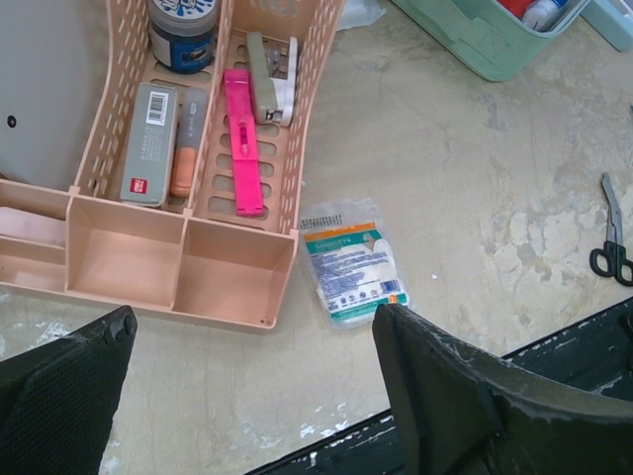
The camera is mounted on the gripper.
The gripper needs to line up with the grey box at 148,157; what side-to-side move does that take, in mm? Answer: 103 left
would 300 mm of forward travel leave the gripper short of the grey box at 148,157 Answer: no
